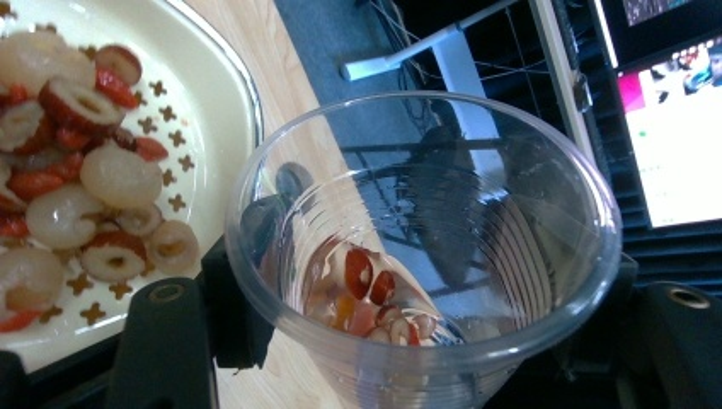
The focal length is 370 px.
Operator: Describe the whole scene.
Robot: A clear cup with a few red and pale fruit pieces sits between the black jaws of a gripper. To the left, a cream tray with flower-shaped holes holds more pieces on a light wooden surface. A lit screen and a metal frame are visible in the background.
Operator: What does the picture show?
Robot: A gripper holds a clear plastic cup with some fruit pieces in it, beside a cream perforated tray of more fruit pieces.
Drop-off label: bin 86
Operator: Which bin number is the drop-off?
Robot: The drop-off is bin 86.
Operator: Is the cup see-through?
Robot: Yes, it's clear.
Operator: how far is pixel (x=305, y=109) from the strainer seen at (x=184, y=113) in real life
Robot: 22.8cm
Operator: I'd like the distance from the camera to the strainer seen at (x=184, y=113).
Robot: 16.0cm
